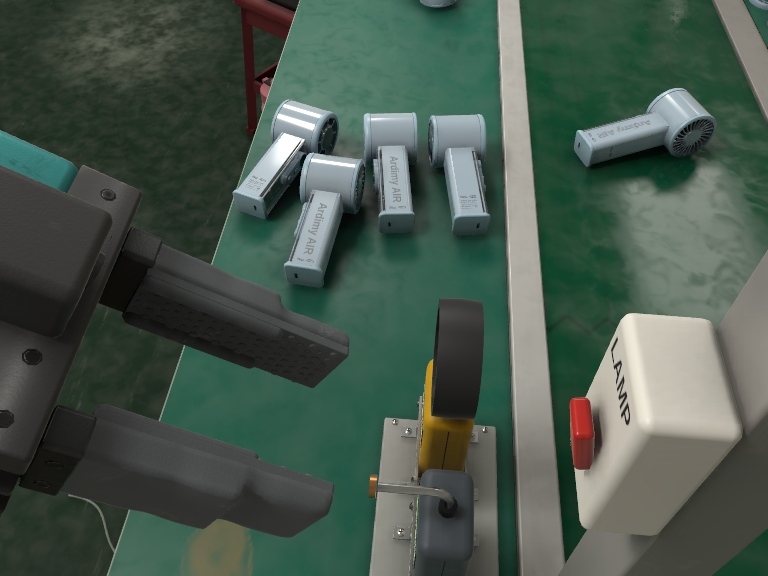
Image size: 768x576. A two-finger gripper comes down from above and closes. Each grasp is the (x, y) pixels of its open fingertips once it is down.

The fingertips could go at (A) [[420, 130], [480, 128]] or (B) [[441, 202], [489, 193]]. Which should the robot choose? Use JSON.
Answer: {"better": "B", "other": "slips"}

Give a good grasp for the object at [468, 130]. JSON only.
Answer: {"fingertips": [[437, 187], [489, 184]]}

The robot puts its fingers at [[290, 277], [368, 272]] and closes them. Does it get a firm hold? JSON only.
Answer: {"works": false, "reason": "finger_hits_object"}

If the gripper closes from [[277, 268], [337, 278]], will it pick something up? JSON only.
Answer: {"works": false, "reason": "off_balance"}

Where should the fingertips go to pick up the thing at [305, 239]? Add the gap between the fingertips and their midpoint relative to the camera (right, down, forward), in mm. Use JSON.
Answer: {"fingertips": [[292, 227], [347, 235]], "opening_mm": 63, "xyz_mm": [-71, -62, 756]}

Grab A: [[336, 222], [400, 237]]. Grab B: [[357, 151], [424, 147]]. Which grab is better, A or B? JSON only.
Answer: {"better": "B", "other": "slips"}

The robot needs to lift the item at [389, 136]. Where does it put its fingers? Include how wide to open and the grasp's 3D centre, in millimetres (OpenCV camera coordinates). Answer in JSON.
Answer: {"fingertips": [[361, 175], [421, 189]], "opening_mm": 75, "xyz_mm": [9, -124, 810]}

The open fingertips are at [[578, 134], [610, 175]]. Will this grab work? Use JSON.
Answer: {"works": false, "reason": "off_balance"}

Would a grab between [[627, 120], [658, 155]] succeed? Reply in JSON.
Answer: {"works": true}

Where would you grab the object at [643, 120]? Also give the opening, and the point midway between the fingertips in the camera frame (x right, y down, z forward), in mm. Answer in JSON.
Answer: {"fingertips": [[642, 106], [677, 148]], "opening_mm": 86, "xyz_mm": [342, -200, 853]}

